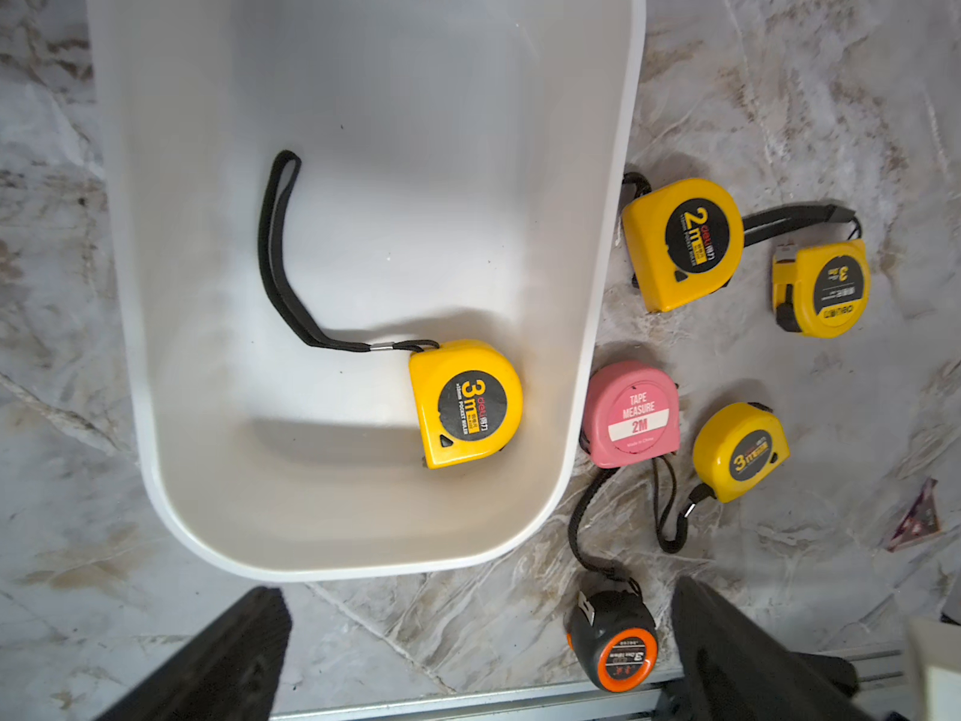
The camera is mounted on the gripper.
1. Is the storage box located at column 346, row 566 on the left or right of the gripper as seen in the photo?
left
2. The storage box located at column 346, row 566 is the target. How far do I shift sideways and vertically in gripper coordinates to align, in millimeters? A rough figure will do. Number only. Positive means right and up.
(-56, -56)
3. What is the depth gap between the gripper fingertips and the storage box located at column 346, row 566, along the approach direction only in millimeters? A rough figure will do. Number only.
56
